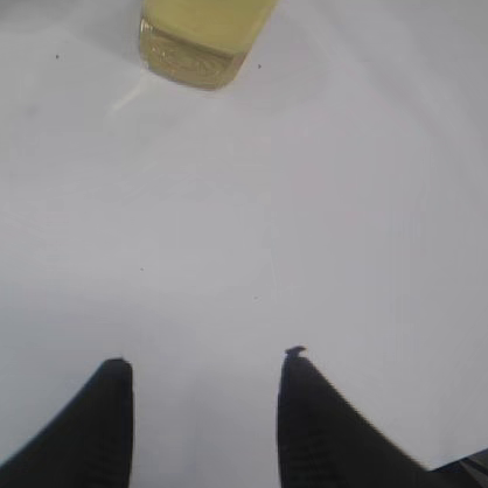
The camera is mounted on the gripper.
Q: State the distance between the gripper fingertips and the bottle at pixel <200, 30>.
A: About 208 millimeters
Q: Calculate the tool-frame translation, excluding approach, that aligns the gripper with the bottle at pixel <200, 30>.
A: Left 2 millimeters / up 71 millimeters
